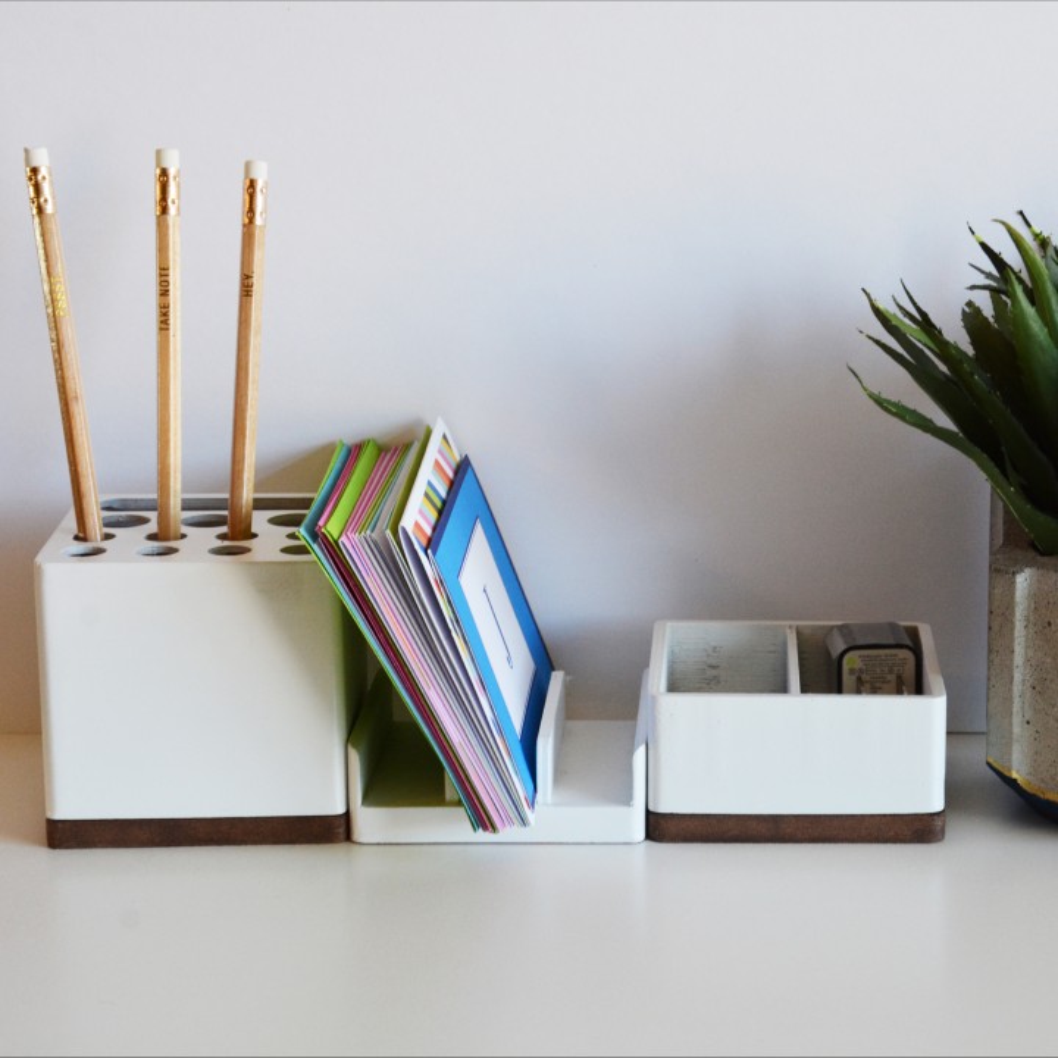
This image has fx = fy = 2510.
will need to grip the white desk organizer at (x=191, y=682), how wide is it
(Unit: metres) Answer in JSON. -> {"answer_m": 0.089}
How far away does the stack of colorful cards sit from the point where this was shot, in metres? Answer in JSON. -> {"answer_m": 0.705}
gripper aperture needed for the wooden pencil at (x=63, y=344), in metres? Answer in JSON. -> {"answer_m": 0.007}
open gripper how much for the dark object in box, in metres? Answer in JSON. -> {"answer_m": 0.022}
Range to the white desk organizer at (x=191, y=682), in metres? Answer in JSON. -> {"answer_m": 0.726}
What's the distance from my viewpoint to the dark object in box, in metres? Answer in JSON. -> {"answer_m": 0.763}
I need the length of the brown wooden base trim at (x=200, y=830). (Unit: metres) Answer in JSON. -> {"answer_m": 0.088}
i need the depth for the wooden pencil at (x=63, y=344)
(Unit: metres) Answer in JSON. -> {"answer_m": 0.736}
